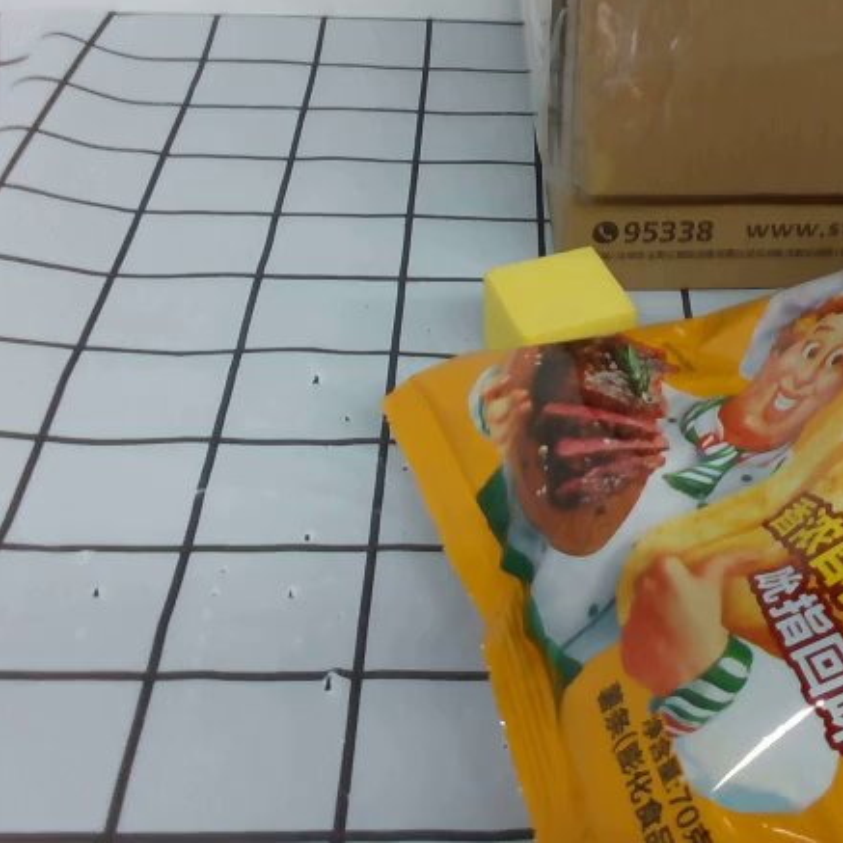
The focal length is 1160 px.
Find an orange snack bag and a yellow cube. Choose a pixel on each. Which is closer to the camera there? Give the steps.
Orange snack bag: at (705, 519), depth ≈ 23.8 cm
Yellow cube: at (556, 298), depth ≈ 34.2 cm
Comparison: 23.8 < 34.2
Closer to the camera: orange snack bag
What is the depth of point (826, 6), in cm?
33.2
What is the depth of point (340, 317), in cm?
39.3
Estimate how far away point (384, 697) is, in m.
0.281
